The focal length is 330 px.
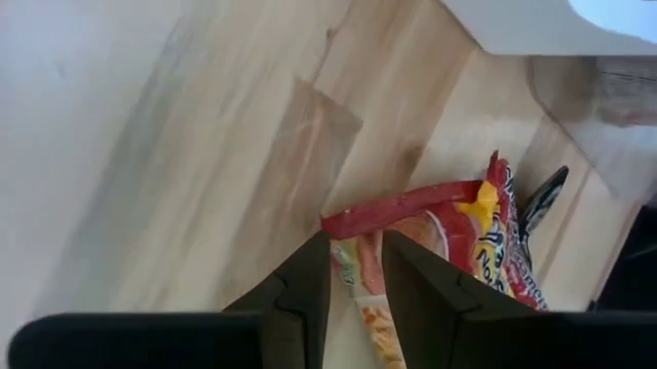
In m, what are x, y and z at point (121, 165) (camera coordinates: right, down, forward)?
(-0.071, -0.008, 0.112)

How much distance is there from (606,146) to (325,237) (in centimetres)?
31.2

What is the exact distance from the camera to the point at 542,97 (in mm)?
228

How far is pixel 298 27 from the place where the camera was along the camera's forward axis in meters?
0.132

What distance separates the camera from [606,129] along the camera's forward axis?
282 mm

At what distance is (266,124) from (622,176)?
1.181 feet

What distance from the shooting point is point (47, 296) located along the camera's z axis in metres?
0.109

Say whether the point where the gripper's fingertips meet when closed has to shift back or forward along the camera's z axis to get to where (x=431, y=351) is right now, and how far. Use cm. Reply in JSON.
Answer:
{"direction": "back", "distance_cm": 4.1}

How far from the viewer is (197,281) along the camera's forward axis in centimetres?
13.3

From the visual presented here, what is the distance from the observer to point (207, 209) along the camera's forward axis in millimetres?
129

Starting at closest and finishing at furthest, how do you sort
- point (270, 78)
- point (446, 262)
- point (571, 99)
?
point (446, 262) → point (270, 78) → point (571, 99)

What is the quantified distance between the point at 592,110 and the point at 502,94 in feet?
0.385

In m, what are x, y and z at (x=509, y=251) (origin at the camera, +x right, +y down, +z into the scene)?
(0.100, 0.036, 0.184)

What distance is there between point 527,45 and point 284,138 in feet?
0.432

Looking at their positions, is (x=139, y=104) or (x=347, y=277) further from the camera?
(x=347, y=277)

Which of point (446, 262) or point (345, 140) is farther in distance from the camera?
point (345, 140)

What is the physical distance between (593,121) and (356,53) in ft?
0.776

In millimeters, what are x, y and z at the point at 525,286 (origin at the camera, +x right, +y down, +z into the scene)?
(116, 59, 197)

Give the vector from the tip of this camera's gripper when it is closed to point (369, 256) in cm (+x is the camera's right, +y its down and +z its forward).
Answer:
(0.6, 1.1, 3.3)

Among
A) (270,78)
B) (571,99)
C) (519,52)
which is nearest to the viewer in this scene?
(270,78)

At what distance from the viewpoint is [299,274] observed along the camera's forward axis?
73 millimetres

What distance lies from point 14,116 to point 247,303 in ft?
0.311

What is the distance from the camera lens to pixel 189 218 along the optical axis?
0.127 metres

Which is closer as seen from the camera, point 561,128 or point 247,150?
point 247,150

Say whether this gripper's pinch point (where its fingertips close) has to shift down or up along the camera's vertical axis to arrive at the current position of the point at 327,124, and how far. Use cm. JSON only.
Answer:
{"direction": "up", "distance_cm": 4.7}

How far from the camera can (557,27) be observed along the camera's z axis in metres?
0.141

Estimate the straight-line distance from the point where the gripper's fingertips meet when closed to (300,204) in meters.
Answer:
0.048
